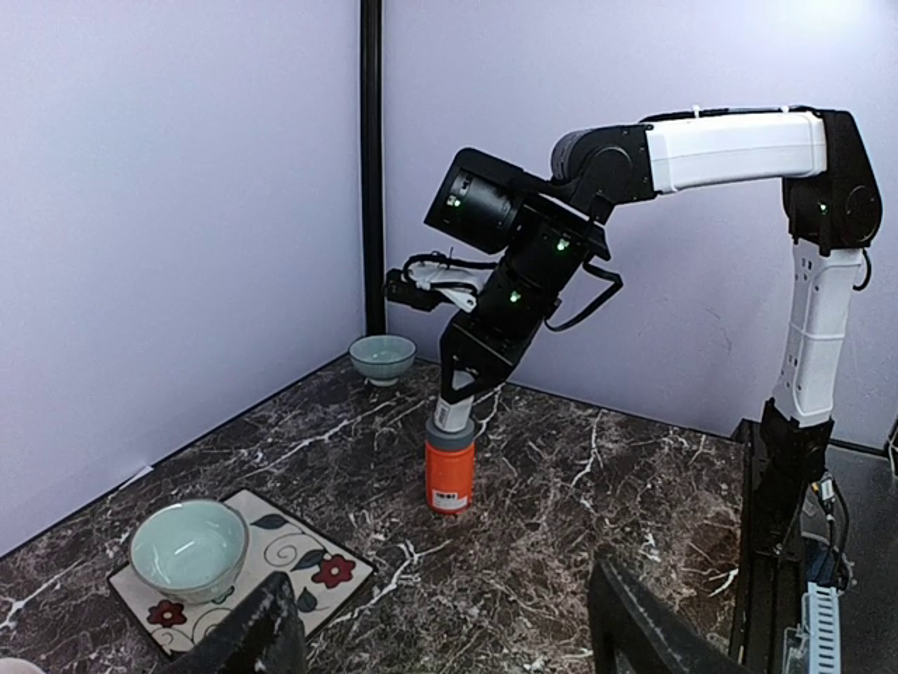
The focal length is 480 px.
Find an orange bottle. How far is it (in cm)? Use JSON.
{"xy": [451, 450], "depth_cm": 48.5}
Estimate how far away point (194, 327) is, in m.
0.633
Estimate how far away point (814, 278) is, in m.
0.354
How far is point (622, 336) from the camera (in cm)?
75.4
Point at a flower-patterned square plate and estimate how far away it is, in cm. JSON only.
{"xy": [326, 572], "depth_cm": 42.6}
